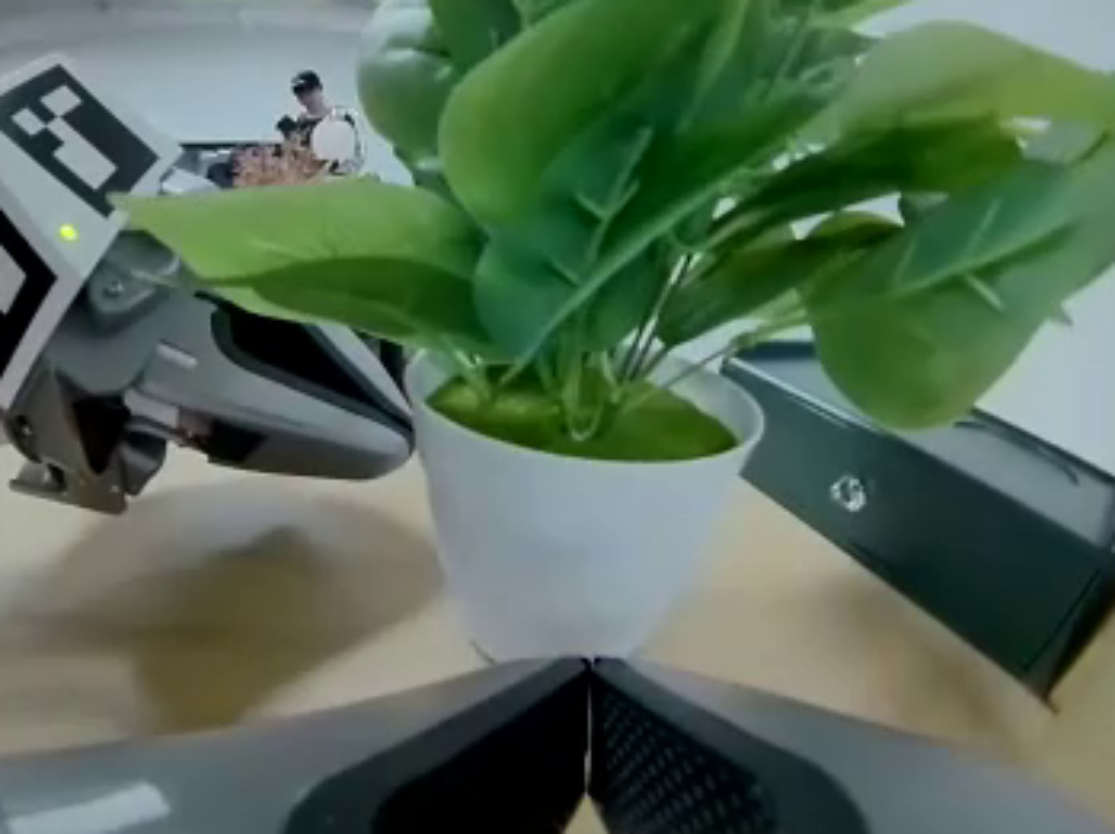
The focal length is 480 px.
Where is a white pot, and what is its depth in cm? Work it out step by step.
Position in the image: (567, 557)
Edge pixels: (433, 508), (717, 521)
Apparent size = √((717 − 433)² + (521 − 508)²) = 284 px
Real size ≈ 8.4 cm
Depth = focal length × real size / apparent size = 480 × 8.4 / 284 = 14.2 cm
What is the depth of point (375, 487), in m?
0.237
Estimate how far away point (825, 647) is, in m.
0.181
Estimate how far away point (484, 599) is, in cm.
14.6
